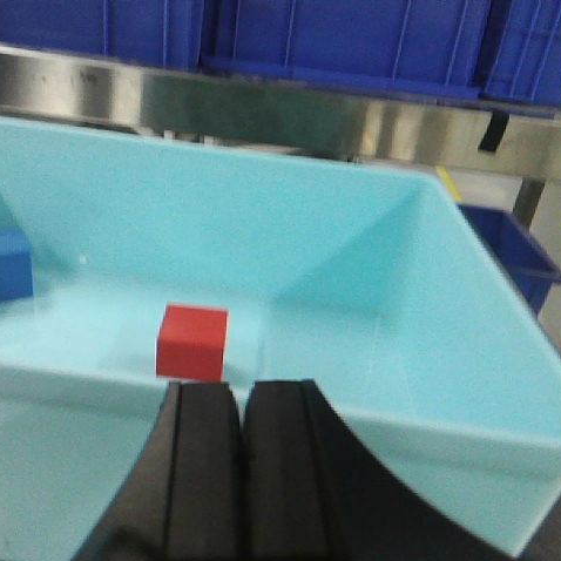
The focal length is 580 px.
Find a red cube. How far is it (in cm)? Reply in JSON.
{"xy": [190, 345], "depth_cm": 29.8}
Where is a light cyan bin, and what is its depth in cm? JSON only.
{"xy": [11, 411], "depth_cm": 18.5}
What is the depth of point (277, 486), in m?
0.082
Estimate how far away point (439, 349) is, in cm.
30.4
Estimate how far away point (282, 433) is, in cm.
9.3
